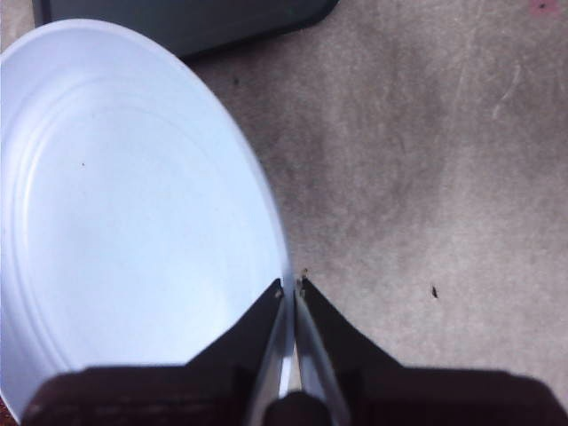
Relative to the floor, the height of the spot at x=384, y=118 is 0 mm.
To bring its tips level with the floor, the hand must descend 95 mm.
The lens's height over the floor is 198 mm.
